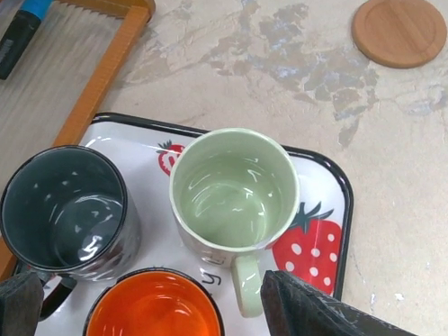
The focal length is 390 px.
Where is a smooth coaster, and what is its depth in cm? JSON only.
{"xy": [398, 22], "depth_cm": 38.9}
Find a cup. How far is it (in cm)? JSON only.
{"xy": [235, 184], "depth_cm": 34.2}
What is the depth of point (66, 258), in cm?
33.3
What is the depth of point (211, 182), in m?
0.336
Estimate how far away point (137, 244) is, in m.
0.320
